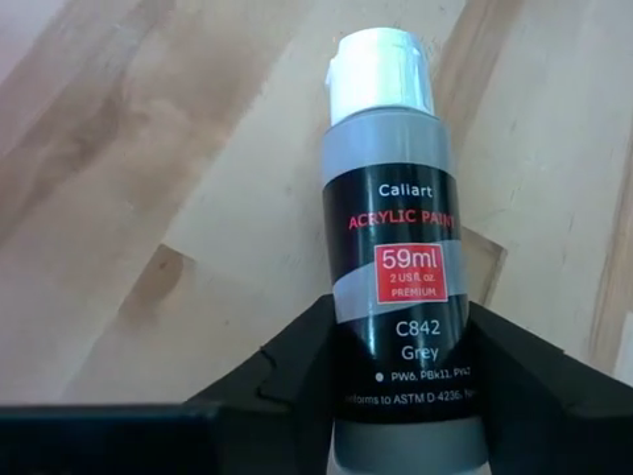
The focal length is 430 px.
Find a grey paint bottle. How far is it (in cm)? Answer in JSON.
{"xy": [406, 420], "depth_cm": 7.8}
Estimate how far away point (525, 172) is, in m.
0.139
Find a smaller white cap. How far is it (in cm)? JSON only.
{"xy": [377, 74], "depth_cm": 9.8}
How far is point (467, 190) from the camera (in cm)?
13.2
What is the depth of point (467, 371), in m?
0.085
